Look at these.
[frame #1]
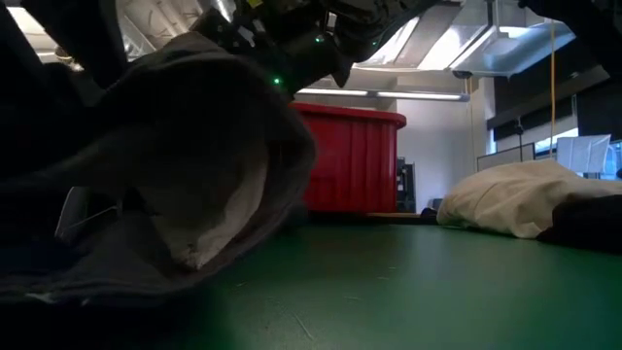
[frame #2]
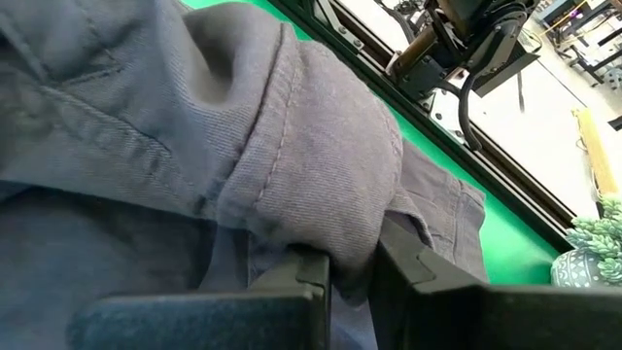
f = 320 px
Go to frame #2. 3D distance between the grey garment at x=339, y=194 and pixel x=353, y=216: 6 mm
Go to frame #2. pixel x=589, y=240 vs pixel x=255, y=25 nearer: pixel x=255, y=25
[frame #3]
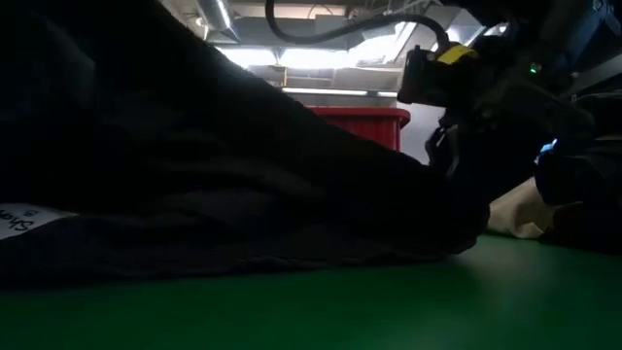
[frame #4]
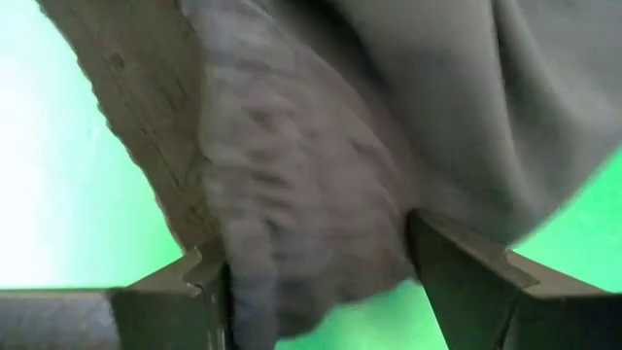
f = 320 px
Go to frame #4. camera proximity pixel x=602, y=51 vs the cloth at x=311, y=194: the cloth at x=311, y=194
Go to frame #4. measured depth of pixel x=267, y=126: 91 mm
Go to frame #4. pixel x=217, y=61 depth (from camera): 88 mm
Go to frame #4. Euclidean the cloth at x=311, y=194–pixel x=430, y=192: 43 mm
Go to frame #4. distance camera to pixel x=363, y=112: 102 mm
